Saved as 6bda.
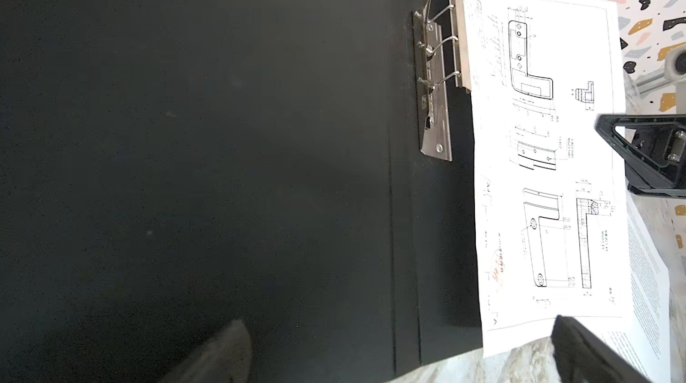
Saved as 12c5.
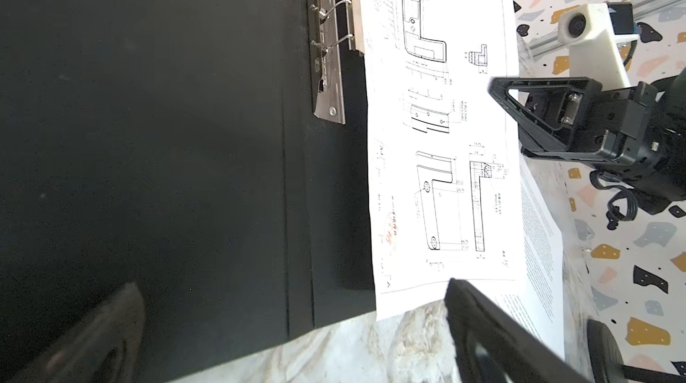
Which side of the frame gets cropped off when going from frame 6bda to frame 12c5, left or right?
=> left
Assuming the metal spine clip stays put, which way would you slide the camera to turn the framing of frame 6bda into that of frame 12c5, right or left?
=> right
